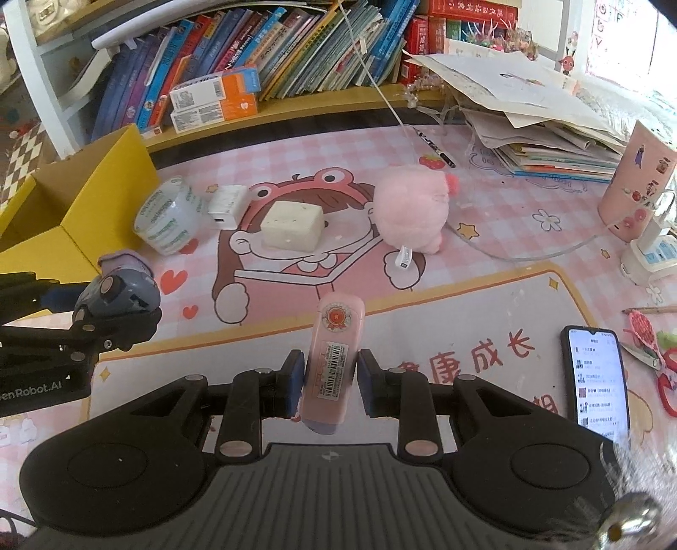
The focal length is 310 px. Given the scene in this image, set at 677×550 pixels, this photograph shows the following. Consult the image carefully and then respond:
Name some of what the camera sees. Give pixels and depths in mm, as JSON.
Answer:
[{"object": "barcode label", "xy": [332, 364], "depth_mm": 138}]

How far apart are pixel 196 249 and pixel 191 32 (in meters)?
0.38

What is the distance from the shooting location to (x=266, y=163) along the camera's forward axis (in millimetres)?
426

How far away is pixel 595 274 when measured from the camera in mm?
267

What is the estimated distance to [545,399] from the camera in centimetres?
20.1

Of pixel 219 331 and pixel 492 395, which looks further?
pixel 219 331

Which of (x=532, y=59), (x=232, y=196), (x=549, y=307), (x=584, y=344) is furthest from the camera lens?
(x=532, y=59)

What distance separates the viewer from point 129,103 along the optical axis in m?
0.42

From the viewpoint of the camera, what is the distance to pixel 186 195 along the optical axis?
0.30m

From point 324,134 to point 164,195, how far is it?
0.27 meters

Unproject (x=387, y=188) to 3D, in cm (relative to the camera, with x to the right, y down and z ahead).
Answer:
(5.2, -8.2, 26.6)

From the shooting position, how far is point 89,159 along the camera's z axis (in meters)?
0.34

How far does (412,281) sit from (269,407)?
0.712 ft

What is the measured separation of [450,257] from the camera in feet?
0.97

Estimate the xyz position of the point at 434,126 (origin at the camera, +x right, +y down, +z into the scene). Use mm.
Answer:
(182, -266, 473)

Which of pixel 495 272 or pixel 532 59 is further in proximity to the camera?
pixel 532 59

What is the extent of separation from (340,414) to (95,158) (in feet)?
1.55

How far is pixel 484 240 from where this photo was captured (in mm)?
309
